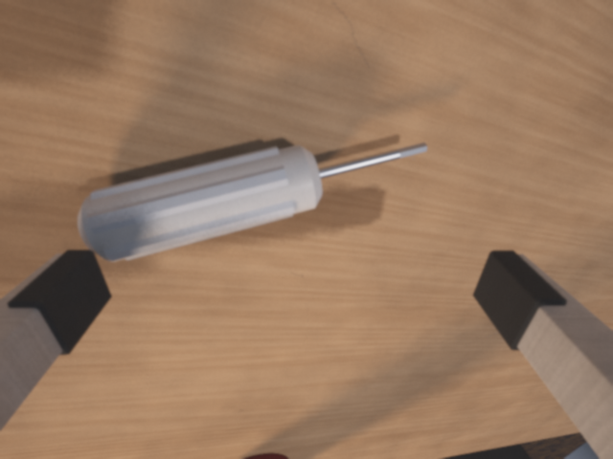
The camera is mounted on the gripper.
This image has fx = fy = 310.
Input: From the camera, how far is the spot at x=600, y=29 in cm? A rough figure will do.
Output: 11 cm.
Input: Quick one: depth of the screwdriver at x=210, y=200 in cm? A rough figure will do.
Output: 8 cm.
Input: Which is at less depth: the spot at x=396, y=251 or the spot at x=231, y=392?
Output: The spot at x=396, y=251.
